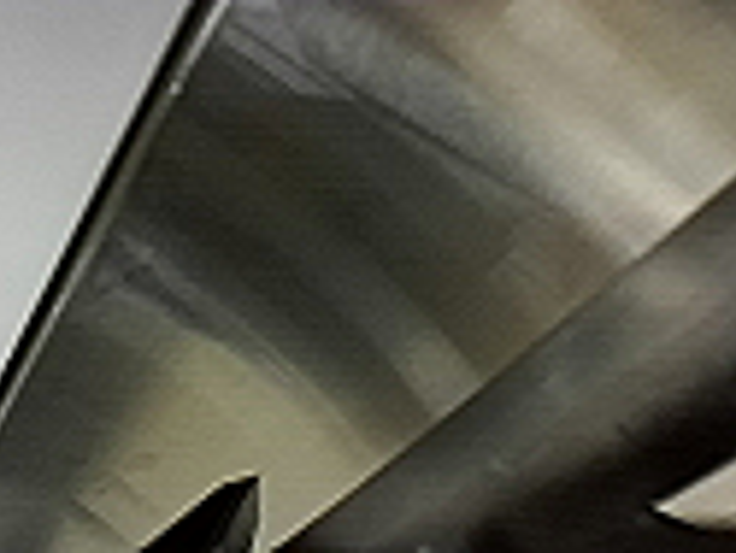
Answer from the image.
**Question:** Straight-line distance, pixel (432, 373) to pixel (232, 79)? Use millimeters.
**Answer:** 153 millimeters

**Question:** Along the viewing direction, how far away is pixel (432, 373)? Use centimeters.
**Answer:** 24.6 centimeters

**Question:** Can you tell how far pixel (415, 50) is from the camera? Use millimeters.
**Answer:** 155 millimeters

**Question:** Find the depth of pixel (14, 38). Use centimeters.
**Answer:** 13.5 centimeters

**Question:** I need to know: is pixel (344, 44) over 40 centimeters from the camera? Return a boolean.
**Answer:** False

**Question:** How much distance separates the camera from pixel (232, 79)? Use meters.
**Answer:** 0.157 meters

